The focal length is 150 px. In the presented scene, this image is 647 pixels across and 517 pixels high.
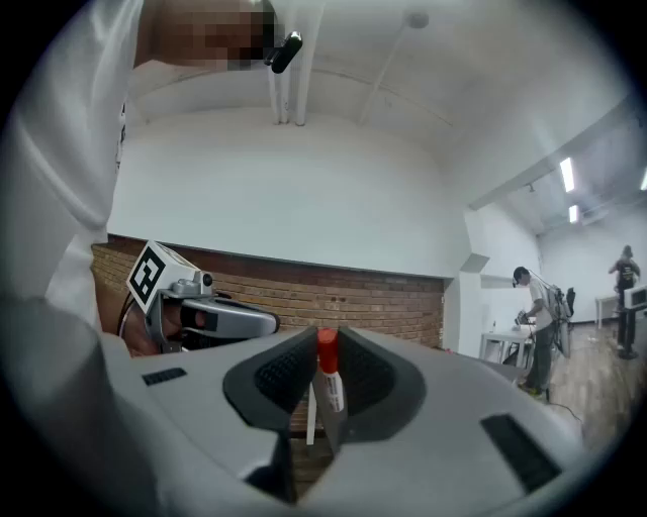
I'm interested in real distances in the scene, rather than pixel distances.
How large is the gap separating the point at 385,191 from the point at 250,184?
44.48 inches

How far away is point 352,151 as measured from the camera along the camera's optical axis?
1306 mm

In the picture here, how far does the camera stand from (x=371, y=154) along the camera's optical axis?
134.8cm

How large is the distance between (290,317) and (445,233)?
1.605m

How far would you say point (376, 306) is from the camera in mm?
1138

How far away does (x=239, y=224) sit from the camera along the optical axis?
0.948m

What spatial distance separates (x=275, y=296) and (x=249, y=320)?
3.091 ft

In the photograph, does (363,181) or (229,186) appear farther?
(363,181)

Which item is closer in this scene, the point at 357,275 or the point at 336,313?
the point at 336,313

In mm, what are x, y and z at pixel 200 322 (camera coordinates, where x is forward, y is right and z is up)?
(133, -141, -77)

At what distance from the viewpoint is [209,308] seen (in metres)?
0.134

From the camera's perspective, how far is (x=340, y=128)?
137.8cm

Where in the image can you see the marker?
[329, 376]

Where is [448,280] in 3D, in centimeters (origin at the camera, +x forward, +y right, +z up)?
(127.1, 120.5, -26.1)

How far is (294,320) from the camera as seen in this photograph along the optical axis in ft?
3.293

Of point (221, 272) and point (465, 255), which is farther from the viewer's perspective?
point (465, 255)

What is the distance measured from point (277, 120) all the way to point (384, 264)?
1705mm

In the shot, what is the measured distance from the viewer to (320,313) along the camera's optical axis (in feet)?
3.445
